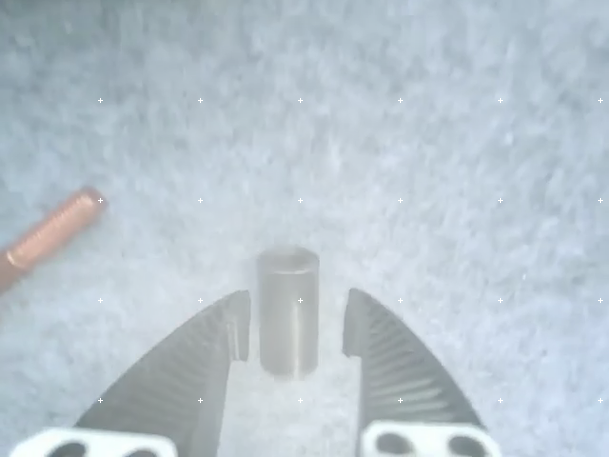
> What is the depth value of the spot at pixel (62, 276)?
About 5.5 inches
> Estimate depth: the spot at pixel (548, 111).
About 4.6 inches
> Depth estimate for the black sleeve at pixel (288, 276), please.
About 4.3 inches
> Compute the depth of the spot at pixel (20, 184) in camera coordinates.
About 5.1 inches
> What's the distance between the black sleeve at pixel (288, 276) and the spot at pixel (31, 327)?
About 3.9 inches
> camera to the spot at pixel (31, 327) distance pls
About 5.8 inches
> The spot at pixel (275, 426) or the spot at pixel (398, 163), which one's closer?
The spot at pixel (398, 163)
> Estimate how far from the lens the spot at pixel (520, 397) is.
About 5.9 inches
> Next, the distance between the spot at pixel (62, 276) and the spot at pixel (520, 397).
About 6.3 inches
